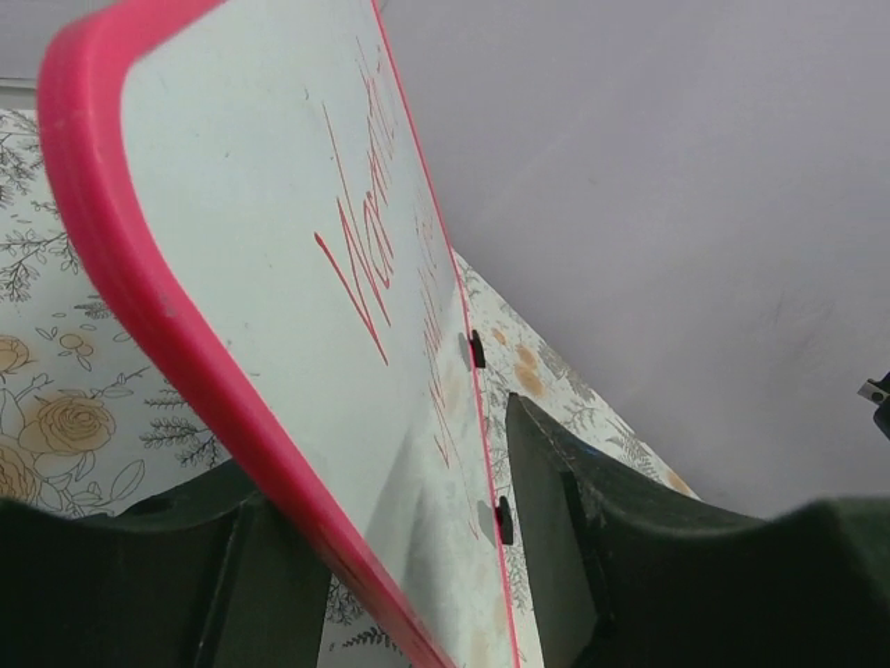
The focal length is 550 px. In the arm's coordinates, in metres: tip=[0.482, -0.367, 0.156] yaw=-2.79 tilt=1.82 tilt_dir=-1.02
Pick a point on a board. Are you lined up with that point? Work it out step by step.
Board: pixel (237, 170)
Going straight down, the gripper lands at: (410, 424)
Offset right in the image ≈ -0.067 m
Offset up in the image ≈ -0.034 m (as if seen from straight overhead; perspective puts the point's pixel above the landing spot)
Image right, in the arm's axes = (cos(yaw), sin(yaw)) = (cos(-2.79), sin(-2.79)) = (-0.939, -0.344)
Image up, in the arm's axes = (-sin(yaw), cos(yaw)) = (0.344, -0.939)
Move = offset right × image right + offset up × image up = -0.067 × (-0.939, -0.344) + (-0.034) × (0.344, -0.939) = (0.051, 0.055) m
New position = tip + move = (0.482, -0.367) + (0.051, 0.055) = (0.533, -0.312) m
Length of the move = √(0.051² + 0.055²) = 0.075 m
Lined up (within 0.02 m)? 0.075 ≥ 0.02, so no
